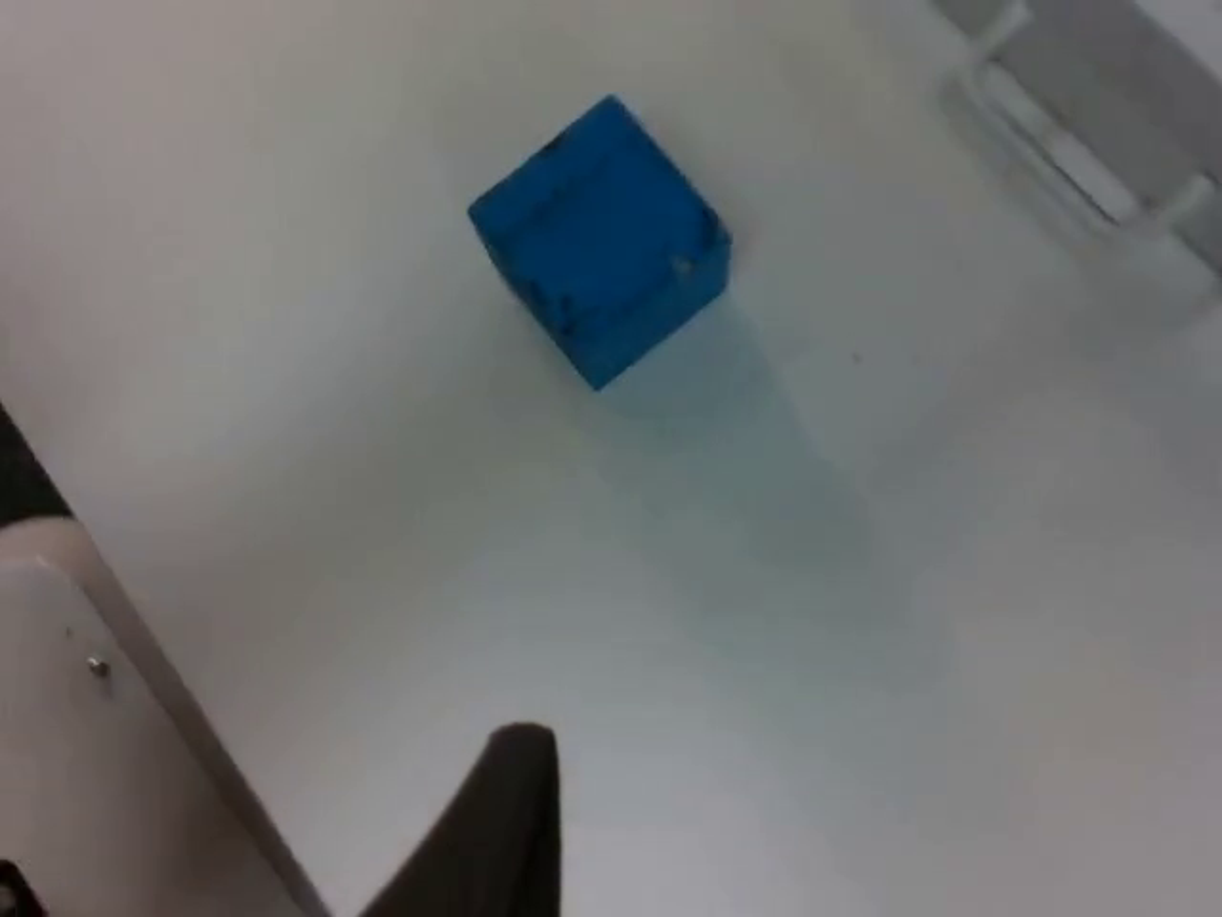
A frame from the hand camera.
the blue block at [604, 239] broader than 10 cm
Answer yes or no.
No.
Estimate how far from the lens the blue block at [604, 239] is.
11.4 in.
